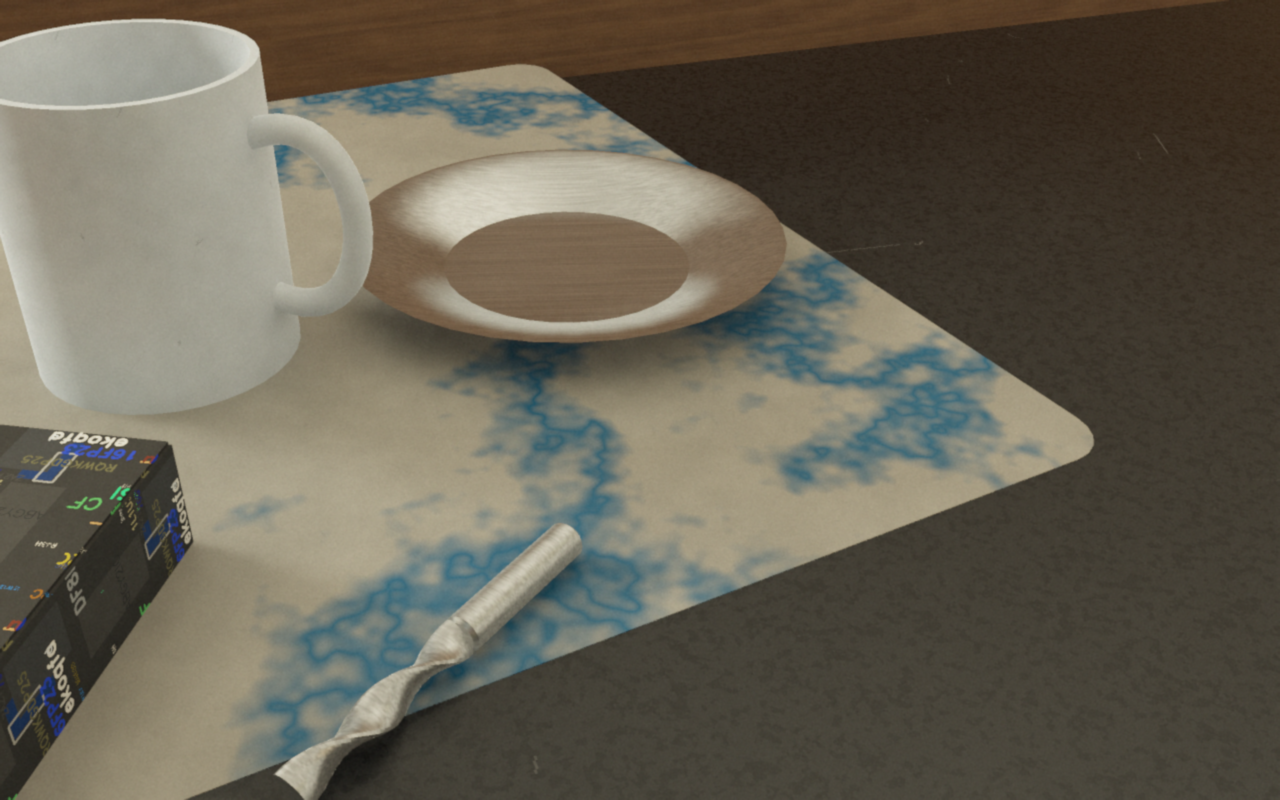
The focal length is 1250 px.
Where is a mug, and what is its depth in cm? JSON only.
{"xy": [158, 213], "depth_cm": 38.5}
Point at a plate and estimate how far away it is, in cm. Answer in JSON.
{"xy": [570, 246], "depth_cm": 52.4}
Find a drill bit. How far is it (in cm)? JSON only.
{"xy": [433, 659], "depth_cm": 31.3}
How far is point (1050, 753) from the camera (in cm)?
30.5
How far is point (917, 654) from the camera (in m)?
0.33
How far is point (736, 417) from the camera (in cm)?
42.5
